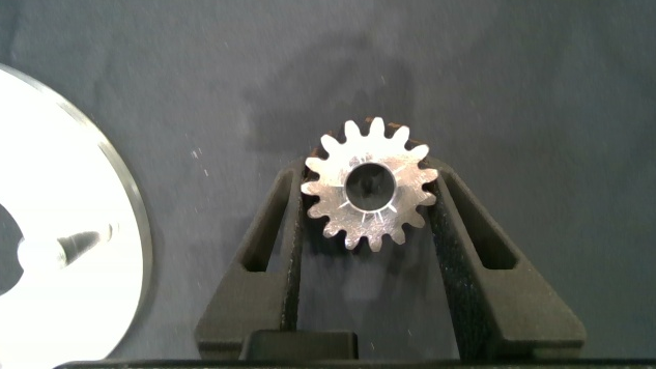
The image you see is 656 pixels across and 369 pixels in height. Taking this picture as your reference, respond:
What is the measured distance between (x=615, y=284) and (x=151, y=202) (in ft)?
0.625

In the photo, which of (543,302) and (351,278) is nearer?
(543,302)

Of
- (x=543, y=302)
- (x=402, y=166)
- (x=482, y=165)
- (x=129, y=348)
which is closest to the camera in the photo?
(x=543, y=302)

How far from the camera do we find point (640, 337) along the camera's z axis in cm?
14.1

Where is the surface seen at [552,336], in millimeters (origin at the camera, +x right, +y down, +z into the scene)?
(42, 28, 62)

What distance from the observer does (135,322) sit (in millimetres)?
146

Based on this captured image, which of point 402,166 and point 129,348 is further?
point 129,348

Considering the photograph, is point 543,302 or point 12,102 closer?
point 543,302

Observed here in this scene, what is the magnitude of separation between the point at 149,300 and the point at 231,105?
90 millimetres

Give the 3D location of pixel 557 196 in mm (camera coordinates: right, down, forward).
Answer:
(89, 5, 129)

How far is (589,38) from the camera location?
0.116 meters

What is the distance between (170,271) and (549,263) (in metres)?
0.155

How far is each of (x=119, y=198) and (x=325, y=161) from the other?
0.079 meters

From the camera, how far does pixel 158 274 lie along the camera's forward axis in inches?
5.52

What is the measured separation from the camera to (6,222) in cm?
13.5

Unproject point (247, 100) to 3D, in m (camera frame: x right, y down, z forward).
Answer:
(-0.030, -0.031, 0.124)

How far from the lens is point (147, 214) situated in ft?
0.441

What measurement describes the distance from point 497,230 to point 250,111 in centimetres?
9.1

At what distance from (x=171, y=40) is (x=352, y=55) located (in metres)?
0.065

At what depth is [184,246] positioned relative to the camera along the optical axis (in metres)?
0.137

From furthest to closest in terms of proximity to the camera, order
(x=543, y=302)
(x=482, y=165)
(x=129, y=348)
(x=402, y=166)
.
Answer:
1. (x=129, y=348)
2. (x=482, y=165)
3. (x=402, y=166)
4. (x=543, y=302)

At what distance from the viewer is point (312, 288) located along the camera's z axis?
140 mm

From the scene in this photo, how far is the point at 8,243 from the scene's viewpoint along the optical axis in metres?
0.137
